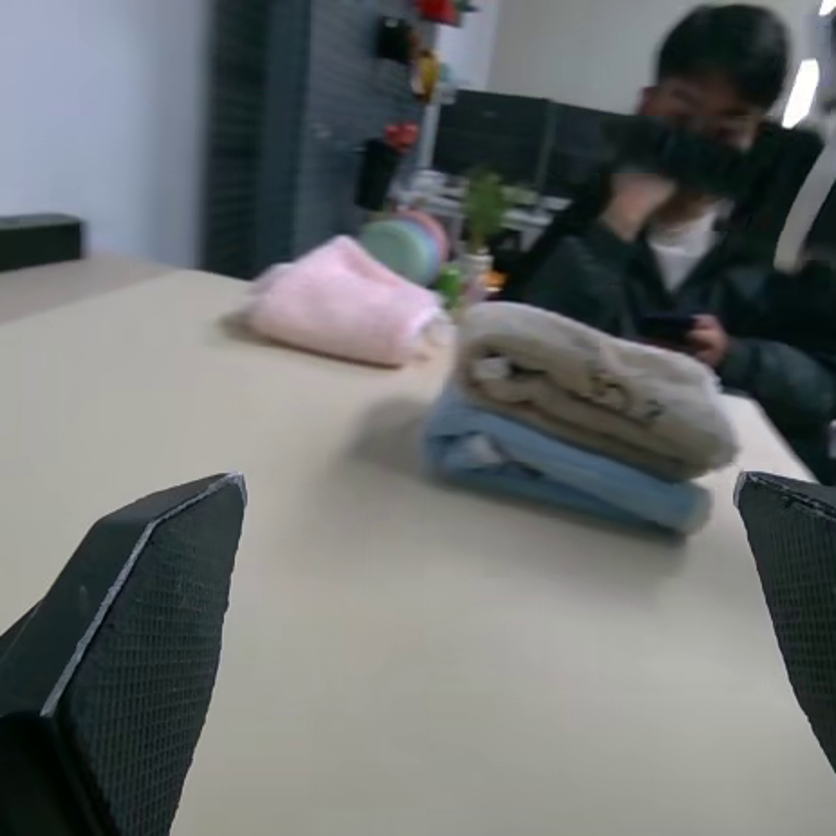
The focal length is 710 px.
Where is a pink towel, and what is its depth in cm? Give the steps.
Pixel: (336, 302)
Opposite edges: (263, 277), (434, 320)
Size in pixels = √((434 - 263)² + (320 - 277)²) = 176 px
Actual size ≈ 14.9 cm
Depth = focal length × actual size / size in pixels = 710 × 14.9 / 176 = 60.1 cm
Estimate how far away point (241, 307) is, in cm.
65.2
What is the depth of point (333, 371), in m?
0.53
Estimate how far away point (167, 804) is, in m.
0.07
